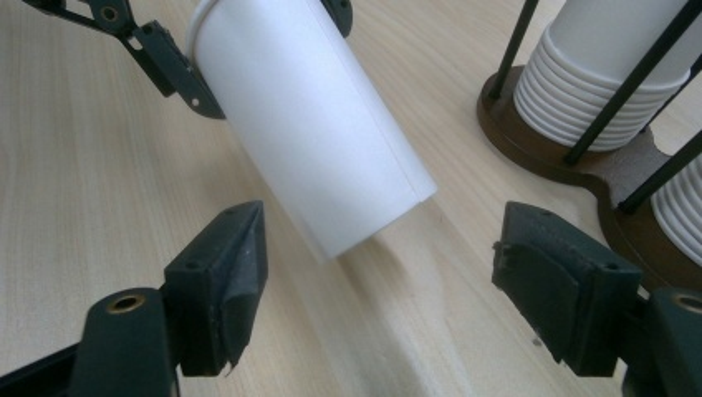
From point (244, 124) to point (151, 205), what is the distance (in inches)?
3.63

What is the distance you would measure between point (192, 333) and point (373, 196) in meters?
0.068

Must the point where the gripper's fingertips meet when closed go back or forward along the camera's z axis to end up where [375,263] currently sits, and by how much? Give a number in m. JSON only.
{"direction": "forward", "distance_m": 0.060}

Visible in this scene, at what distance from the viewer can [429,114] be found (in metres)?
0.237

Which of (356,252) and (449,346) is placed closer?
(449,346)

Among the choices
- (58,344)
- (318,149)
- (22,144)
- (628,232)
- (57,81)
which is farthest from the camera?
(57,81)

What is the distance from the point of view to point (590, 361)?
2.71 inches

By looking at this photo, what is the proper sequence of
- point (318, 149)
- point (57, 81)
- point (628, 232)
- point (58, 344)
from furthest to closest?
1. point (57, 81)
2. point (628, 232)
3. point (58, 344)
4. point (318, 149)

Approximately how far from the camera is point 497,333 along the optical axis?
0.508ft

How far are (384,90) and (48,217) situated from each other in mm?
207

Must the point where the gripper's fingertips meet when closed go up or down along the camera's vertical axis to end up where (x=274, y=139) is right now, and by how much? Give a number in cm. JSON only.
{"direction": "up", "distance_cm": 2.8}

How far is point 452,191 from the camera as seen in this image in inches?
7.87

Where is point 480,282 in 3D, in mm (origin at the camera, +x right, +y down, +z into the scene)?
(62, 39, 169)

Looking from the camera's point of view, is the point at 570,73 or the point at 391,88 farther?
the point at 391,88

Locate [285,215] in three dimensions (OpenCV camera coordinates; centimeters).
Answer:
(-3.3, 0.8, 18.7)

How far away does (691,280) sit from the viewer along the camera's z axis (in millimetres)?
161

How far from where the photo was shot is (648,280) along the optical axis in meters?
0.167

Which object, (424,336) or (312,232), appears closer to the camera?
(312,232)

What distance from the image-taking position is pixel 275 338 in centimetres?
15.0

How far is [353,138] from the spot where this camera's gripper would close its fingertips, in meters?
0.030

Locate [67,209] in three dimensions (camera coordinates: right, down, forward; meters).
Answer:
(-0.142, 0.005, 0.180)

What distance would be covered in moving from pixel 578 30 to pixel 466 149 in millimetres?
80

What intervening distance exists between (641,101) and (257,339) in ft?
0.709

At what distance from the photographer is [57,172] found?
19.2 centimetres

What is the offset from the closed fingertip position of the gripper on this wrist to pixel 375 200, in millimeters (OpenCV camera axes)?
(-1, -8, 5)

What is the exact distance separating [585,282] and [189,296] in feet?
0.239

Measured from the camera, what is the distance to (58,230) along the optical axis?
173 millimetres
